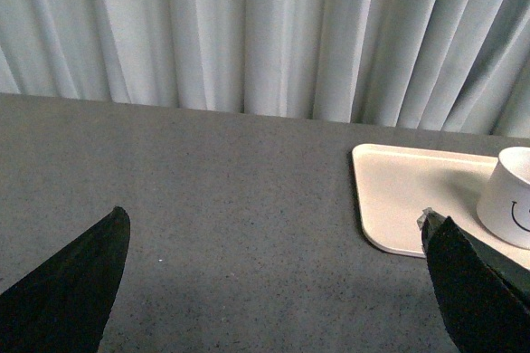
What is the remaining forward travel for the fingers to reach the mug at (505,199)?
Around 23.6 cm.
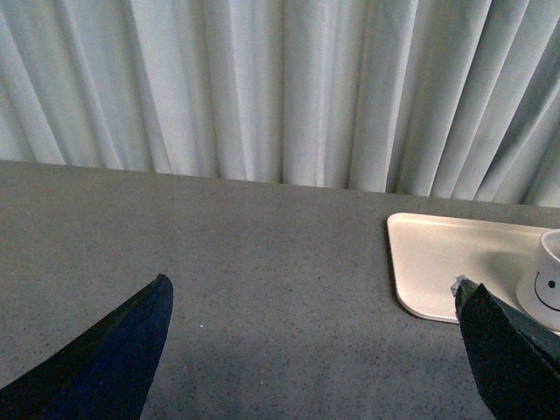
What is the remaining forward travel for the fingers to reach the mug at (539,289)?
Around 22.0 cm.
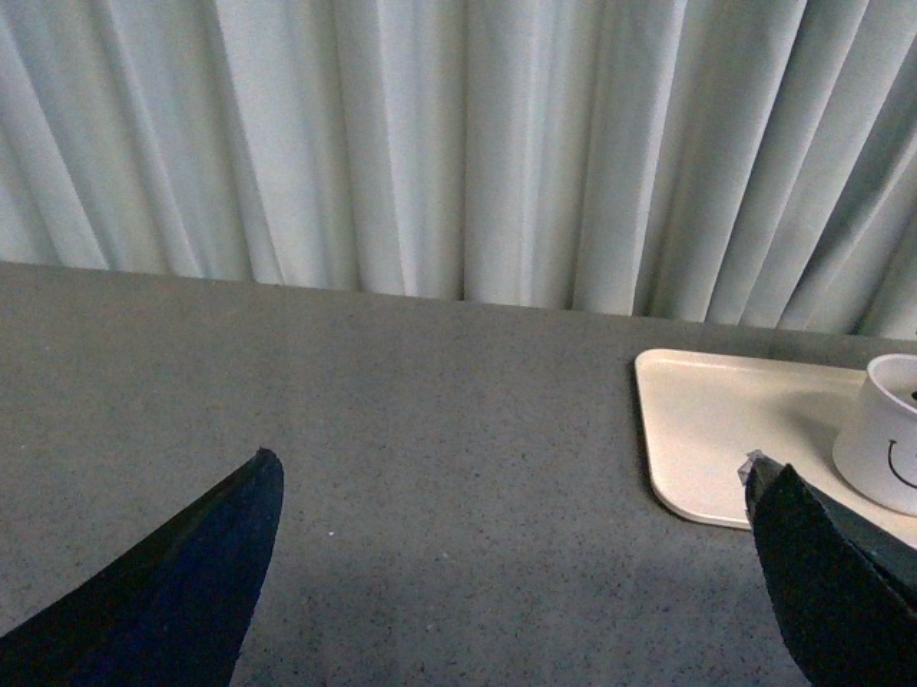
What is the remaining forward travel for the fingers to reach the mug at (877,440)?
Around 23.7 cm.
